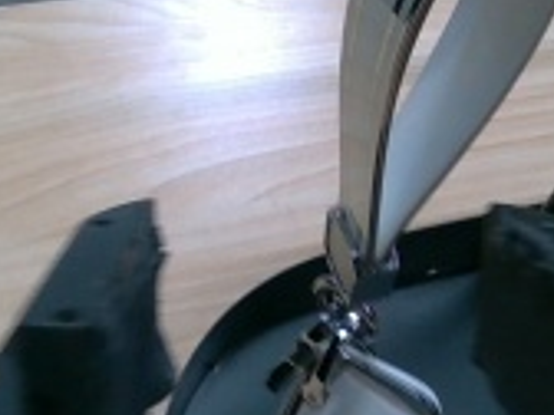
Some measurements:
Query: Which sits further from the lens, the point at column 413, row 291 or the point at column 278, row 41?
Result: the point at column 278, row 41
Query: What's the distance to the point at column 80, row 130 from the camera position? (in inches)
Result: 11.7 in
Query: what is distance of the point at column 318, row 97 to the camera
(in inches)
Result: 12.8 in
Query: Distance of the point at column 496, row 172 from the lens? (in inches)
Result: 12.0 in
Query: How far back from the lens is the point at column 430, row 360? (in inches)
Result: 9.5 in
